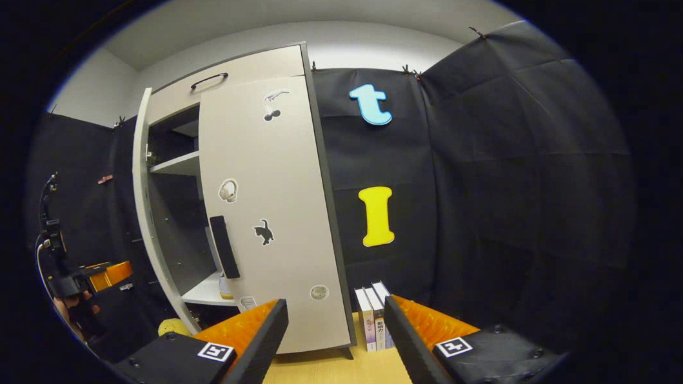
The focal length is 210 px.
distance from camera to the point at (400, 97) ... 104.2cm.
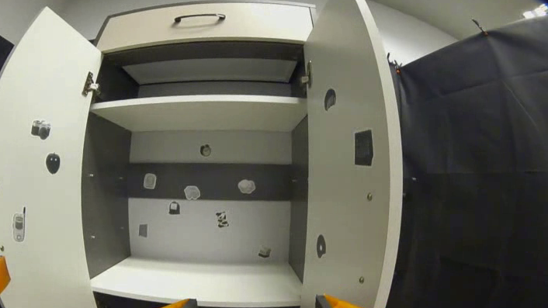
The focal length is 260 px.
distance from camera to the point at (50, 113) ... 29.2cm.
